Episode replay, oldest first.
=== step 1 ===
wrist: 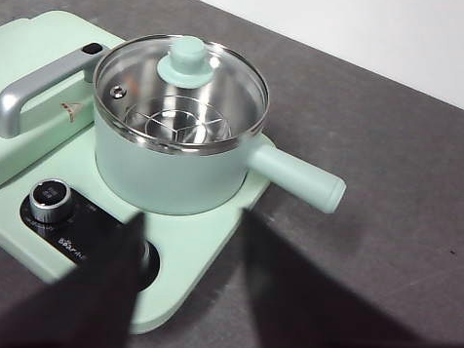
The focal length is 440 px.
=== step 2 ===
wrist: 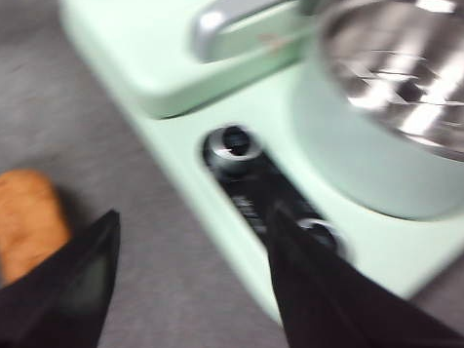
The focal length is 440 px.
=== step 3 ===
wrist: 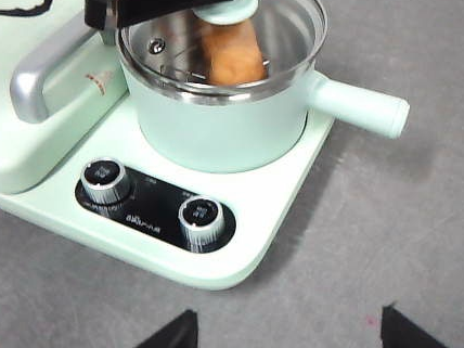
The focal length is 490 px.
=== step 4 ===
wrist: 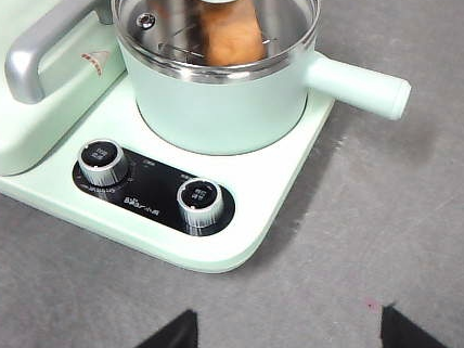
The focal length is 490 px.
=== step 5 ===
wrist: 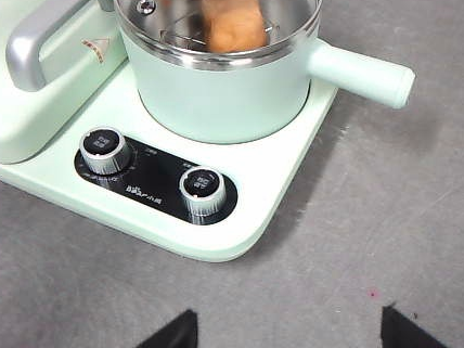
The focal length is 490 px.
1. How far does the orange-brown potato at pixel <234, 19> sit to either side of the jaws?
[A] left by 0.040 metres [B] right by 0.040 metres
[A] left by 0.040 metres
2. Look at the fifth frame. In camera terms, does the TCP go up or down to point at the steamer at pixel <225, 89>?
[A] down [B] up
[B] up
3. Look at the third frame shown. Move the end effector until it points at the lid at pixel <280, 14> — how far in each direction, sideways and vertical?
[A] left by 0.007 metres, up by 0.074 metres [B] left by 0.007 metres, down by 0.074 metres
[A] left by 0.007 metres, up by 0.074 metres
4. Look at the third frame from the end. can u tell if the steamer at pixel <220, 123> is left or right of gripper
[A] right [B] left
[B] left
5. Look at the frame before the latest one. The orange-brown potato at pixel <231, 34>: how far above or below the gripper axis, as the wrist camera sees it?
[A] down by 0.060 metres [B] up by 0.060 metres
[B] up by 0.060 metres
